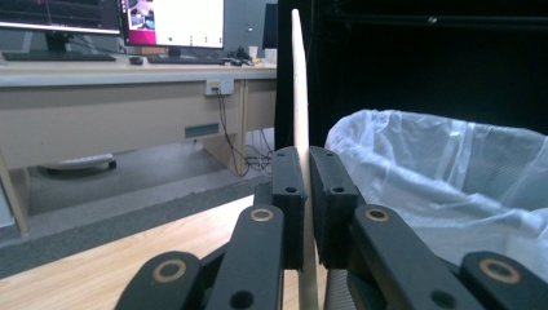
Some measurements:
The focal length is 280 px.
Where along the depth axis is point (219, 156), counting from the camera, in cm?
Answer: About 215.2cm
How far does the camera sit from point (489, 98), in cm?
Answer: About 102.2cm
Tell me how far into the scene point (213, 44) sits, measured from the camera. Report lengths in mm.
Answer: About 1872mm
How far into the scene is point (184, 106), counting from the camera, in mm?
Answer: About 1543mm
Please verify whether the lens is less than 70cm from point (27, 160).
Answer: No
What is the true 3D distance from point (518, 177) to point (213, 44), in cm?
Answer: About 187.4cm
